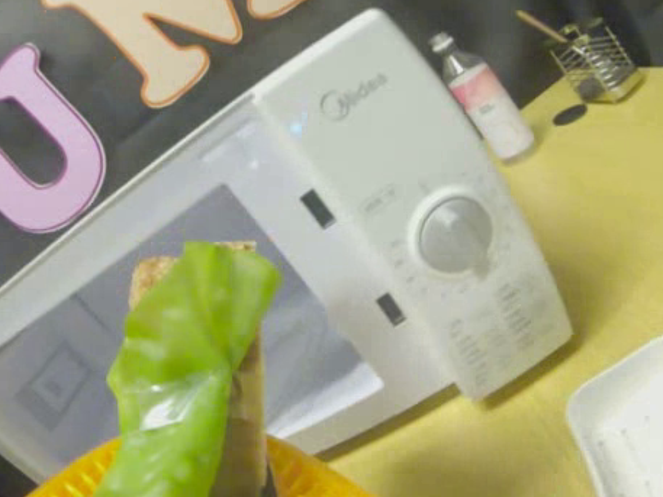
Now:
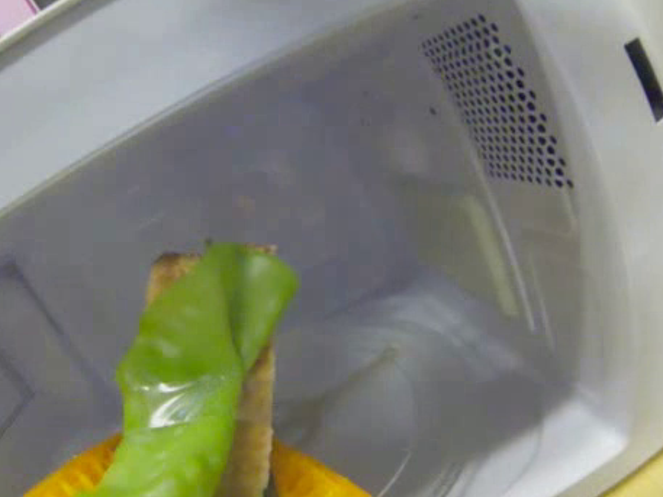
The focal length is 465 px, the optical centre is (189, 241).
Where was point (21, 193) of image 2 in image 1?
[74, 290]
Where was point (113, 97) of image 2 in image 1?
[96, 261]
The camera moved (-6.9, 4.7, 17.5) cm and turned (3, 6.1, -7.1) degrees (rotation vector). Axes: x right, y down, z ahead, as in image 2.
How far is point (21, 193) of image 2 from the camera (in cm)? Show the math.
Same point in image 1: (74, 290)
Lens distortion: too large to triangulate
Depth ≈ 8.5 cm
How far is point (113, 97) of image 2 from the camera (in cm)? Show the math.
Same point in image 1: (96, 261)
Lens distortion: too large to triangulate
Depth ≈ 7.9 cm
